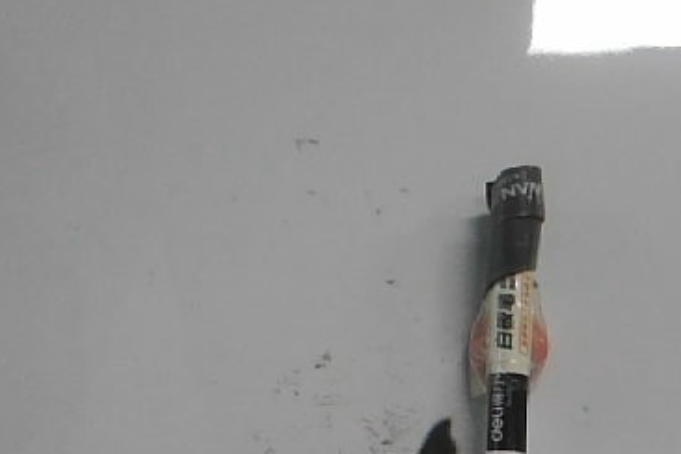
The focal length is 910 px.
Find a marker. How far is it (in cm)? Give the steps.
Position in the image: (508, 341)
Endpoints: (471, 353), (546, 353)
Apparent span = 546 - 471 = 75 px
Physical span: about 2.7 cm
Distance from the camera = focal length * physical span / apparent span = 910 * 2.7 / 75 = 32.8 cm
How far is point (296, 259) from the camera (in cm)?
36.1
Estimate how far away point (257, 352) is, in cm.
35.2
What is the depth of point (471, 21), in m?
0.385
